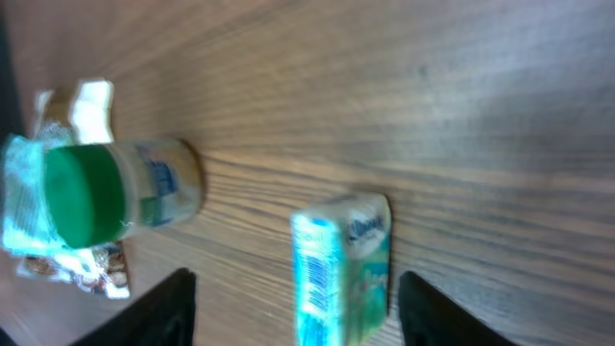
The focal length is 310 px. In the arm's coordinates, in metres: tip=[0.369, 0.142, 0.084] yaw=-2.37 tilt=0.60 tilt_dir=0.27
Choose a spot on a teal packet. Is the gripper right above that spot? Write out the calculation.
Teal packet: at (342, 227)
Going straight down, the gripper lands at: (356, 242)
Gap right in the image: about -0.004 m
Gap up in the image: about 0.008 m
Image right, in the arm's axes = (cos(yaw), sin(yaw)) = (cos(-2.37), sin(-2.37)) = (-0.717, -0.697)
Image up, in the arm's axes = (-sin(yaw), cos(yaw)) = (0.697, -0.717)
Move = gap right * image right + gap up * image up = -0.004 * (-0.717, -0.697) + 0.008 * (0.697, -0.717) = (0.008, -0.003) m
Target = tip + move = (0.369, 0.142) + (0.008, -0.003) = (0.377, 0.139) m
Length of the move = sqrt(0.008^2 + (-0.003)^2) = 0.009 m
Lined up (within 0.02 m)? 0.009 < 0.02, so yes
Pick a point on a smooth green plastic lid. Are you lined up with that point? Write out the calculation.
Smooth green plastic lid: at (84, 187)
Going straight down, the gripper lands at: (356, 242)
Gap right in the image: about -0.149 m
Gap up in the image: about 0.013 m
Image right, in the arm's axes = (cos(yaw), sin(yaw)) = (cos(-2.37), sin(-2.37)) = (-0.717, -0.697)
Image up, in the arm's axes = (-sin(yaw), cos(yaw)) = (0.697, -0.717)
Move = gap right * image right + gap up * image up = -0.149 * (-0.717, -0.697) + 0.013 * (0.697, -0.717) = (0.116, 0.095) m
Target = tip + move = (0.369, 0.142) + (0.116, 0.095) = (0.485, 0.237) m
Length of the move = sqrt(0.116^2 + 0.095^2) = 0.150 m
Lined up (within 0.02 m)? 0.150 >= 0.02, so no
